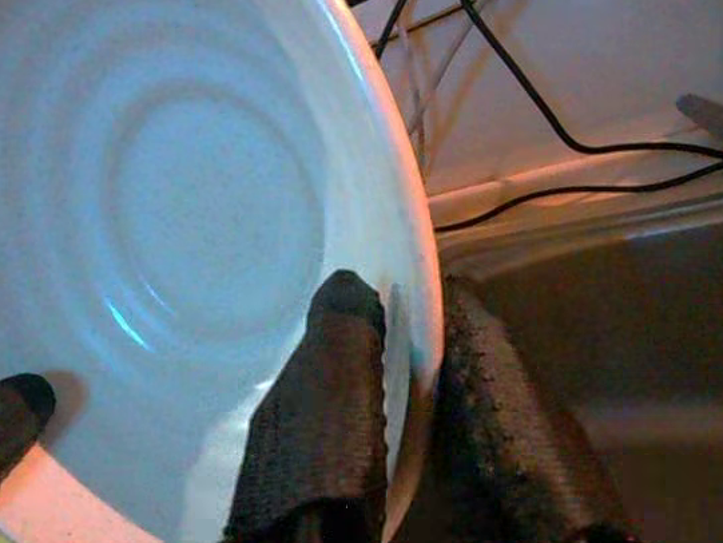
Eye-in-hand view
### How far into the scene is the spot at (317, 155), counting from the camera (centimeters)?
11.2 cm.

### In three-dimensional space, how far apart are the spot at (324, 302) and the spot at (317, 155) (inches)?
1.7 in.

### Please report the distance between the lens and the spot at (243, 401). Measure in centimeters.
14.9 cm.

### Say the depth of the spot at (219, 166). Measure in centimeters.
13.1 cm.

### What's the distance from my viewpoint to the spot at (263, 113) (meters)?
0.116 m.

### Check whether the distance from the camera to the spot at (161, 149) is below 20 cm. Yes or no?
Yes.

